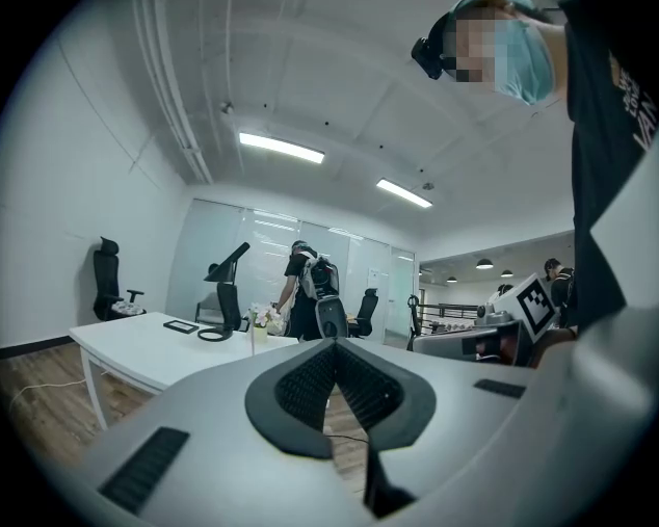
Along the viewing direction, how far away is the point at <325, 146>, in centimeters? roughly 249.1 cm
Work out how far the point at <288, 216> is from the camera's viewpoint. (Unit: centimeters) roughly 295.5 cm
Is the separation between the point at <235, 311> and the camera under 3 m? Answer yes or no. yes
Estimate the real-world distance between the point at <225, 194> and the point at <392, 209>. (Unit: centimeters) roughly 387.6 cm
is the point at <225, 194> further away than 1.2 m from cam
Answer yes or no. yes
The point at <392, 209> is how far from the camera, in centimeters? roughly 380.9 cm
